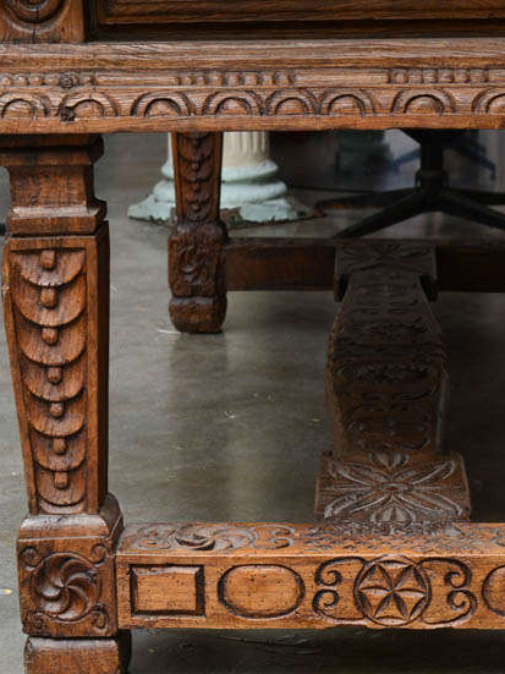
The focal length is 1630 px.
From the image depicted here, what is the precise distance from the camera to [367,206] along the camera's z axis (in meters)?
4.24

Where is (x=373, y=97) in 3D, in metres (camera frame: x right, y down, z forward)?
(0.11, -0.23, 1.52)

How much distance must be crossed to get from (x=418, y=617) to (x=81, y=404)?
1.32 ft

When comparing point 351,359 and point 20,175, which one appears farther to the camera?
point 351,359

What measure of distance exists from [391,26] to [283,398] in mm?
1240

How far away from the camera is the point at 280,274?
3134 mm

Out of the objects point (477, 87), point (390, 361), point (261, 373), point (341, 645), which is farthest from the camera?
point (261, 373)

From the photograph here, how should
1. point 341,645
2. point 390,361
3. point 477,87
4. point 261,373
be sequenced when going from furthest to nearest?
point 261,373 > point 390,361 > point 341,645 > point 477,87

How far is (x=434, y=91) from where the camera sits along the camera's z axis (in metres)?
1.52

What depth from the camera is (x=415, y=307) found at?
249cm

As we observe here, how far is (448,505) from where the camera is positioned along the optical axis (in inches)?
69.1

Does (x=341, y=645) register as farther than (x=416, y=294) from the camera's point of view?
No

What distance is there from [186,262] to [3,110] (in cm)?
159

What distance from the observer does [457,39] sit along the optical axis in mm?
1534

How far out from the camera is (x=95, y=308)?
1662 mm

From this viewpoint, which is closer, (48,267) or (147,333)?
(48,267)

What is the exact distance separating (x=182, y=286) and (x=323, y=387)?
471mm

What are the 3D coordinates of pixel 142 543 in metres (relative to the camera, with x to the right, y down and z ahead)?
(-0.11, 0.21, 1.71)

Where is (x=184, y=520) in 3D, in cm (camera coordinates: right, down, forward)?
(-9, 24, 218)

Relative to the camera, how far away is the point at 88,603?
5.58 feet

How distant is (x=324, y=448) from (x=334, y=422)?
1.36 feet

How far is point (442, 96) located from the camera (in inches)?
59.8

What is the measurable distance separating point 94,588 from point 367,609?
0.28 meters
